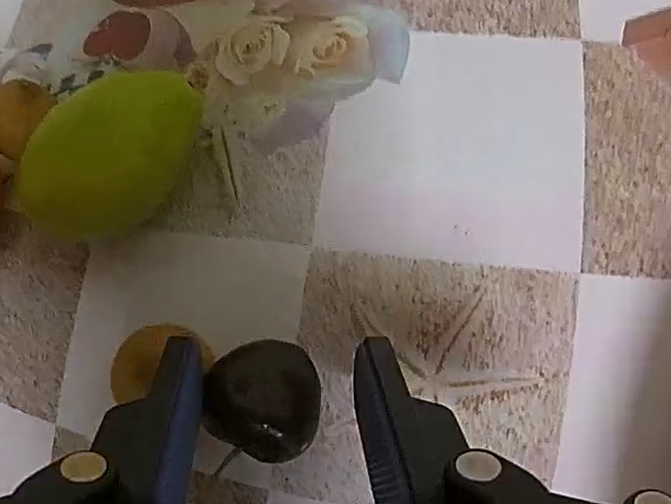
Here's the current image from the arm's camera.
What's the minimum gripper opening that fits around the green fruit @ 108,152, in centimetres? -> 3.7cm
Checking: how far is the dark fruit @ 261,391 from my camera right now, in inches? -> 4.8in
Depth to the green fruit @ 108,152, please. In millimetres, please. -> 142mm
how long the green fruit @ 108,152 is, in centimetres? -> 5.4cm
